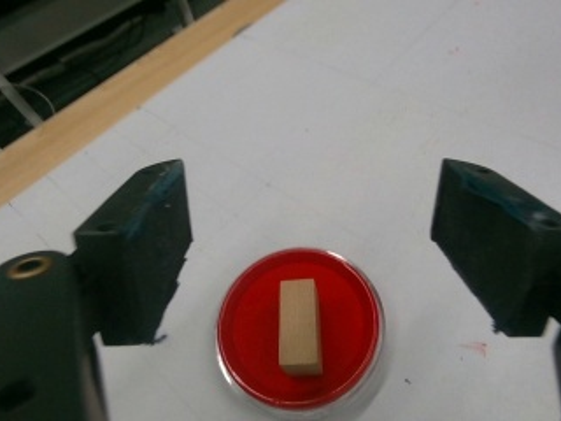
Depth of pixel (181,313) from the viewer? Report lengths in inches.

8.1in

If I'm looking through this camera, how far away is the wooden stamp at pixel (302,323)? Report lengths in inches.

6.0in

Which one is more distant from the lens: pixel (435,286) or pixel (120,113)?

Pixel (120,113)

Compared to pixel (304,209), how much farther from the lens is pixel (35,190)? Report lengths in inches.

2.1in

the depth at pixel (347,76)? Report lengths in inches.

11.7in

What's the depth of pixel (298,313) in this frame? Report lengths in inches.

6.1in

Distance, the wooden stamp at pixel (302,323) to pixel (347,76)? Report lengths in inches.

8.4in

